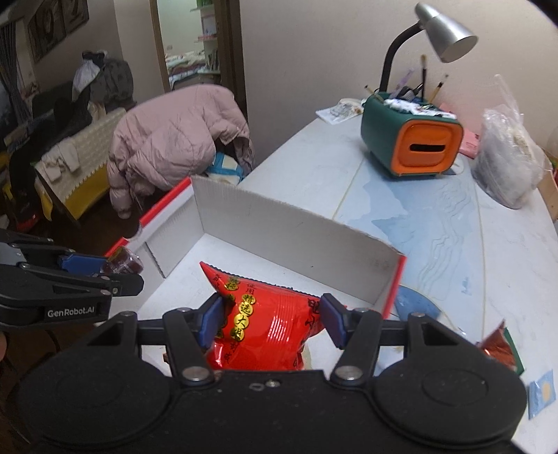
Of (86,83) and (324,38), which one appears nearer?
(324,38)

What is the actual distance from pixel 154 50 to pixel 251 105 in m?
1.105

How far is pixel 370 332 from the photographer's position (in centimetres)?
7.8

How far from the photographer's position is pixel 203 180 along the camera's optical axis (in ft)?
1.028

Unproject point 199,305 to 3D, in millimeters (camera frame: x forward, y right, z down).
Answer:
(315, -96, 86)

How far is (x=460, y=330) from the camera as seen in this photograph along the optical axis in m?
0.271

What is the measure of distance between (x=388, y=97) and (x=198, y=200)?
417 millimetres

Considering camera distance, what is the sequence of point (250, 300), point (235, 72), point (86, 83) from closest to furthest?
point (250, 300) < point (86, 83) < point (235, 72)

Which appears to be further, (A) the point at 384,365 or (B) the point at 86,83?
(B) the point at 86,83

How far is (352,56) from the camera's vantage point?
733 mm

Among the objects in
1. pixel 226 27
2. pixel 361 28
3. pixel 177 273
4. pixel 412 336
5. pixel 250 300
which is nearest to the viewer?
pixel 412 336

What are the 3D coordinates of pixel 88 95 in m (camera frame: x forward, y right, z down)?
(1.189, -1.228, -0.936)

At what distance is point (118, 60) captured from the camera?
1194 millimetres

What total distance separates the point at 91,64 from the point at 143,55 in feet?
1.285

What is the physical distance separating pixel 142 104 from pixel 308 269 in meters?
0.881

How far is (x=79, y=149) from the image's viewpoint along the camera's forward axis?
3.783ft

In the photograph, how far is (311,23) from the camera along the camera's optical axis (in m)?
0.703

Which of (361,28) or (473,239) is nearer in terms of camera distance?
(473,239)

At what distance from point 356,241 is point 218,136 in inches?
31.33

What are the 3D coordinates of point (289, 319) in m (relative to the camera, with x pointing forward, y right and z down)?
(0.128, 0.008, 0.041)

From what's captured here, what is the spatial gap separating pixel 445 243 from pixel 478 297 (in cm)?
11.1

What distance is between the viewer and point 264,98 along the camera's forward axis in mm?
1049

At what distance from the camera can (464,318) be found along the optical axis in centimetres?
28.2
